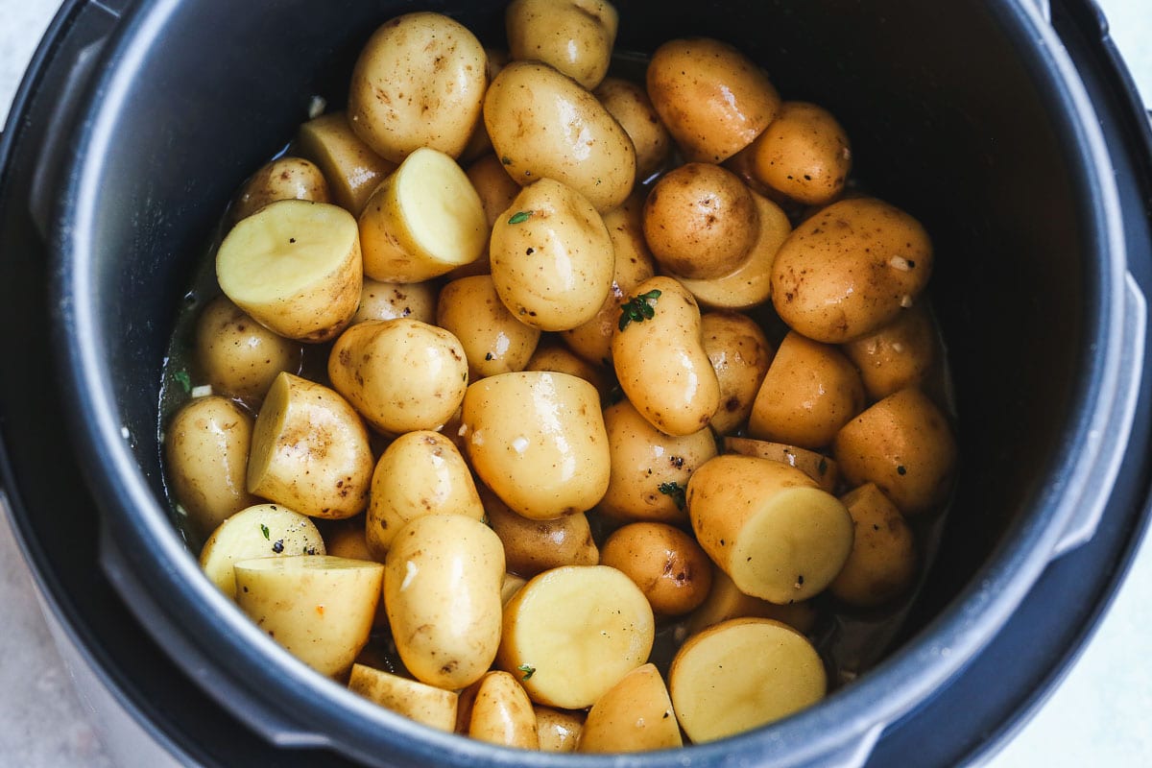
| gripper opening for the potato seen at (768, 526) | 3 centimeters. |
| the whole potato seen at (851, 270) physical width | 4 centimeters. |
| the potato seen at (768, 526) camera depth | 41 centimeters. |
